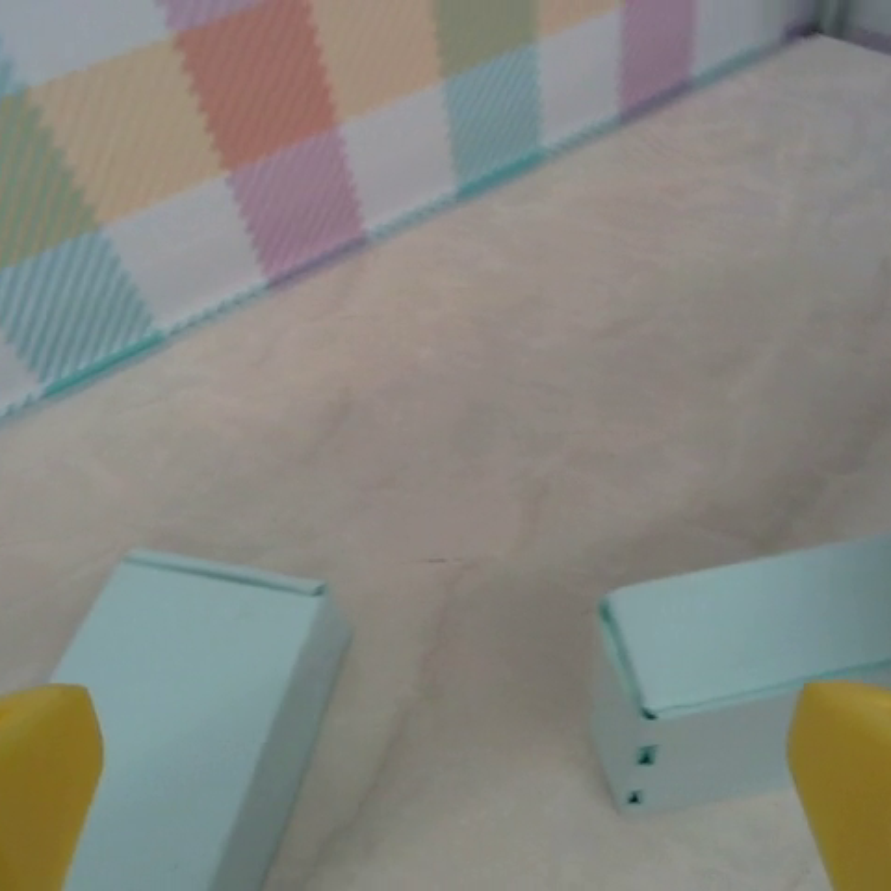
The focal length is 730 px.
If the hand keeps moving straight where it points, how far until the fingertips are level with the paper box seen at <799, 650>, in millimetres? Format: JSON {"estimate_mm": 93}
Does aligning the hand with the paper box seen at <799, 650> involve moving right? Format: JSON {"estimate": true}
